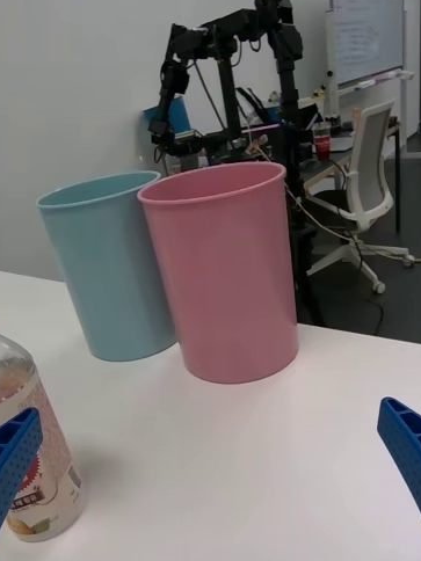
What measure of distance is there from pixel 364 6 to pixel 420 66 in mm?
2936

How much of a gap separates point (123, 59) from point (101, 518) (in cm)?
203.9

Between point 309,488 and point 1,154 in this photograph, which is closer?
point 309,488

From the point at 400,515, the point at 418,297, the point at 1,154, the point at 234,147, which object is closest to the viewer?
the point at 400,515

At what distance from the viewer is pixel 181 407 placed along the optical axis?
19.85 inches

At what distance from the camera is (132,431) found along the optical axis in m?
0.481

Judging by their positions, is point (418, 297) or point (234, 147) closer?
point (234, 147)

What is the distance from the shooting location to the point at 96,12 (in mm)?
1884

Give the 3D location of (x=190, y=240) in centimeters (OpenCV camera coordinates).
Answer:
(-2.0, -4.0, 45.5)

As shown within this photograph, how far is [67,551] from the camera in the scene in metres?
0.360

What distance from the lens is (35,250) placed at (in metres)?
1.787

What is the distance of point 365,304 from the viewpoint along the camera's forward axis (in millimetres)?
2282

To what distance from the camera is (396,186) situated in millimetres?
2961

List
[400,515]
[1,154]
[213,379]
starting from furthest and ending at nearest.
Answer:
1. [1,154]
2. [213,379]
3. [400,515]

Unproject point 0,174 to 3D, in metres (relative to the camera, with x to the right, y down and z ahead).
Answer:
(-0.762, -0.385, 1.644)

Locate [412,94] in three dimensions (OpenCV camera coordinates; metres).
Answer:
(2.576, -2.380, 5.818)

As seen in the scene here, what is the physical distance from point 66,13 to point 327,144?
129.5cm

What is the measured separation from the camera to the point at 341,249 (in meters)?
2.566

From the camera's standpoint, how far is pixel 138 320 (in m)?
0.590

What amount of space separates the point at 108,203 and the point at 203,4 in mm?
2304

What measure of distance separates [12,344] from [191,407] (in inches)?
8.78

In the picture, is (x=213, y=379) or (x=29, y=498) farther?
(x=213, y=379)

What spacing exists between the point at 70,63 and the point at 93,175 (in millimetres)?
447
